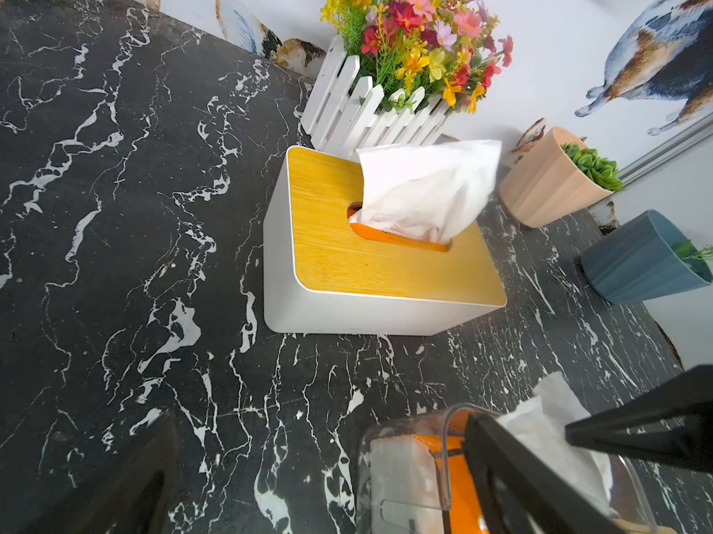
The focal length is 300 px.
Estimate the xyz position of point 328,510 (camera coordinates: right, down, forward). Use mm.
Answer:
(-22, 171, 225)

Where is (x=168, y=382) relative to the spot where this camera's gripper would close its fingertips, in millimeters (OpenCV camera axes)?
(-128, 30, 110)

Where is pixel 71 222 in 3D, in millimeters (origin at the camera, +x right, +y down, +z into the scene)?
(-230, -33, 217)

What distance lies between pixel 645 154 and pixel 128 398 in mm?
1042

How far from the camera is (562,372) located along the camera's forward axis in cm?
44.8

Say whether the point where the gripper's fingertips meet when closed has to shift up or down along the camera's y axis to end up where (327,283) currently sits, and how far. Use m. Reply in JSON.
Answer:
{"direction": "up", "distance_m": 0.038}

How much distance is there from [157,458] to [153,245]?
0.697ft

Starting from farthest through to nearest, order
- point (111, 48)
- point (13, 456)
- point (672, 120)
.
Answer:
point (672, 120) > point (111, 48) > point (13, 456)

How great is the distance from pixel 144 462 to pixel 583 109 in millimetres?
829

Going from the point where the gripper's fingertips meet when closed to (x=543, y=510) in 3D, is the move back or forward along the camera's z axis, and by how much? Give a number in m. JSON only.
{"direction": "back", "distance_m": 0.025}

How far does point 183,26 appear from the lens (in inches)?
15.37

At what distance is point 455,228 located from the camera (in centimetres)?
28.0

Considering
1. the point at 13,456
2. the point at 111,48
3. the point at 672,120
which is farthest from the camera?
the point at 672,120

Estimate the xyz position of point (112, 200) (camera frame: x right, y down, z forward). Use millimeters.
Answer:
(-215, -54, 240)

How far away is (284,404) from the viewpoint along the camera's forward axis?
0.241 meters

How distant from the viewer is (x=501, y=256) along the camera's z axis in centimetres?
51.1

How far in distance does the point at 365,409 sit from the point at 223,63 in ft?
1.475

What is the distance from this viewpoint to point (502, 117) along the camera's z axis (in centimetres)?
62.9

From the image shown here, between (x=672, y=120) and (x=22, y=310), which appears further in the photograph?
(x=672, y=120)

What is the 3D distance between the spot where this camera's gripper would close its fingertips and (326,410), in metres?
0.175

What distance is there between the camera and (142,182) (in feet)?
0.856

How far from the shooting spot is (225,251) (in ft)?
0.898

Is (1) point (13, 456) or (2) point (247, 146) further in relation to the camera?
(2) point (247, 146)

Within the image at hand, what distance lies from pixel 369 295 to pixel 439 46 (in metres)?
0.266

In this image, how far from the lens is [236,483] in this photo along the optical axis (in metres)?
0.202

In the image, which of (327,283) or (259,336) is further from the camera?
(259,336)

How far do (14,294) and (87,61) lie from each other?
0.258 m
